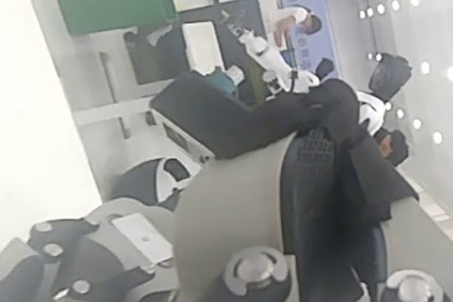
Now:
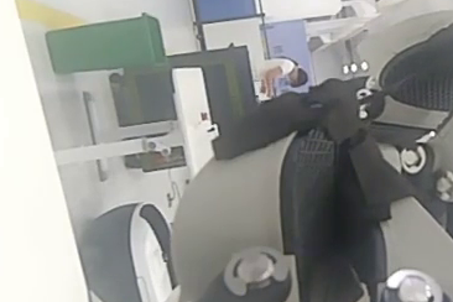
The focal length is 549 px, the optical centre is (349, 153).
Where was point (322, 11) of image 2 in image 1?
out of view
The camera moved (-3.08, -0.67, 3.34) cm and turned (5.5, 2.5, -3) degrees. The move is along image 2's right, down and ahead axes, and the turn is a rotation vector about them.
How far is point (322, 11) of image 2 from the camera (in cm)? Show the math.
In image 1: out of view, so can't triangulate
Depth ≈ 680.8 cm
